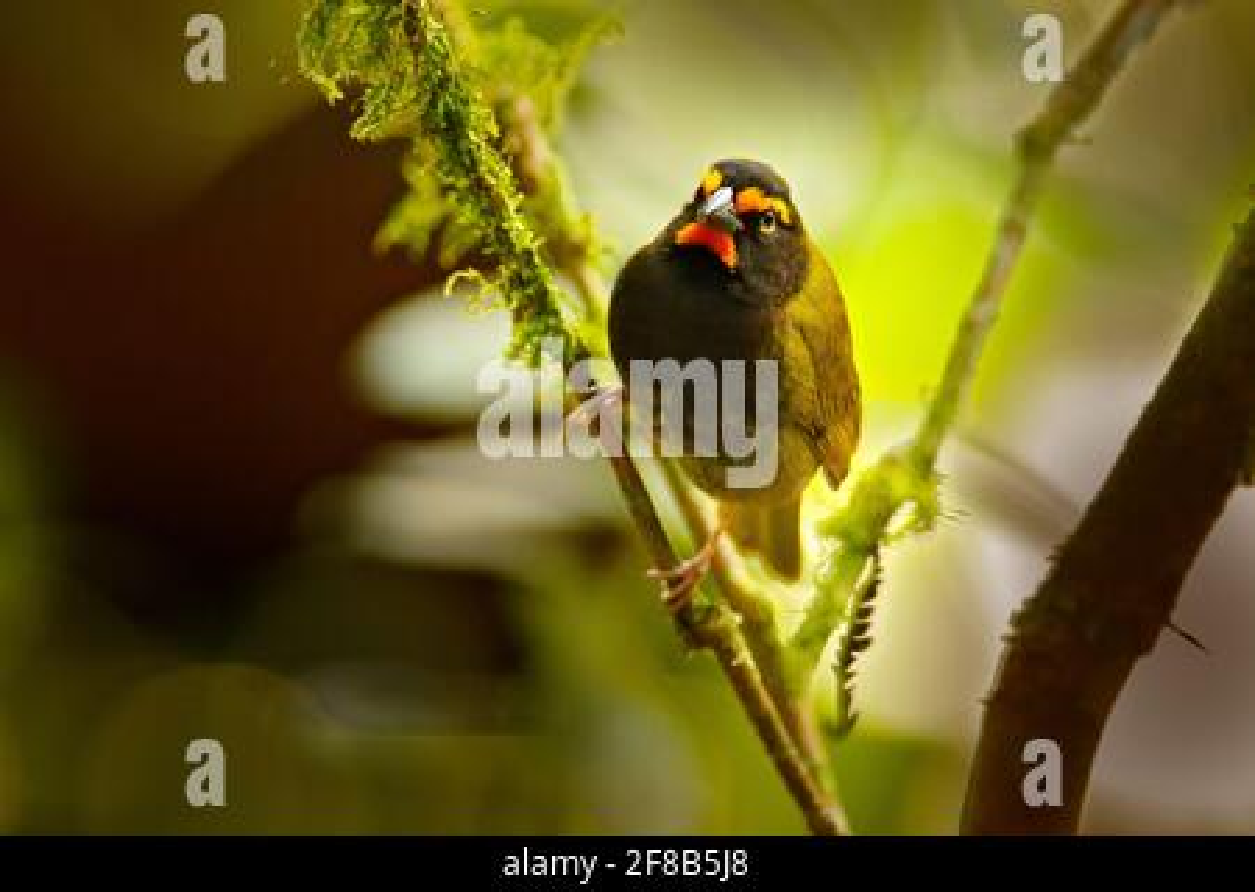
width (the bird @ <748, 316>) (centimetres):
4.9
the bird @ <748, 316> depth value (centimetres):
49.4
